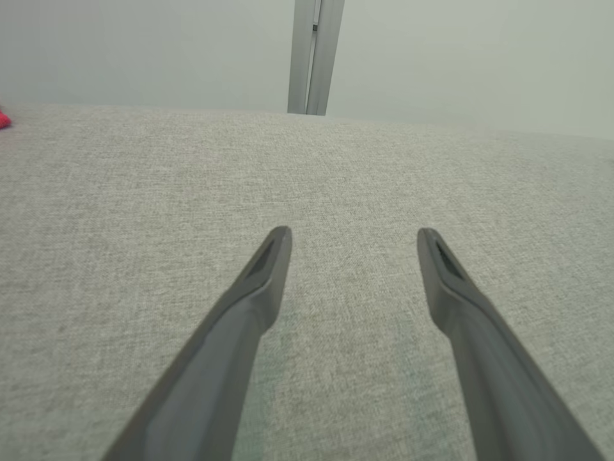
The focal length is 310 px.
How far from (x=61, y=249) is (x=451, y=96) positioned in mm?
693

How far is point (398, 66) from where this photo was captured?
55.6 cm

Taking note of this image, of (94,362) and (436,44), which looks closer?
(94,362)

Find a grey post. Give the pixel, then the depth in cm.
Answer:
(312, 58), 53.1 cm

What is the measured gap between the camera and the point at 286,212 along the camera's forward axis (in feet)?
0.547

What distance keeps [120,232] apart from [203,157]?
0.074 metres

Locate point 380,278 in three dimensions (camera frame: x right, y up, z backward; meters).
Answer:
(0.033, -0.022, -0.140)

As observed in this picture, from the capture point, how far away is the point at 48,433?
0.295 feet

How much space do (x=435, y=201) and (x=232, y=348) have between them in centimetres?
16.4

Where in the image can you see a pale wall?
(127, 51)

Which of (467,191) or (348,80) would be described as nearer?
(467,191)

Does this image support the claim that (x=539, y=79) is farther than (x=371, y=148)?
Yes

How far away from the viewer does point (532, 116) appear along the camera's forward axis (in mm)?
683

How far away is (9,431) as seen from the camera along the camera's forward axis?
0.293ft

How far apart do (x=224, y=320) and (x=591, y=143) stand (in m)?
0.508

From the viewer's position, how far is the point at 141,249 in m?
0.139

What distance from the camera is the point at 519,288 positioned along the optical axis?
144mm

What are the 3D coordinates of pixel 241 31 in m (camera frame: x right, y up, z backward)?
(-0.102, 0.310, -0.481)

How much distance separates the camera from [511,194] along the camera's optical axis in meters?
0.211
